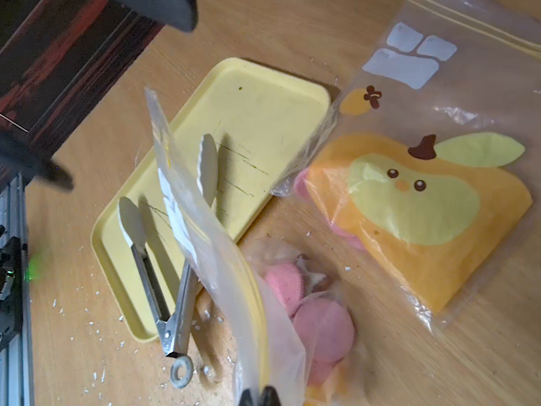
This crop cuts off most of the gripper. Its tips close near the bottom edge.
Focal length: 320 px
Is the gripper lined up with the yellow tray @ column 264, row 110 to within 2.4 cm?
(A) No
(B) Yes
A
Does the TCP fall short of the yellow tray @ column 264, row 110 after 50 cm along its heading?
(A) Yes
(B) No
B
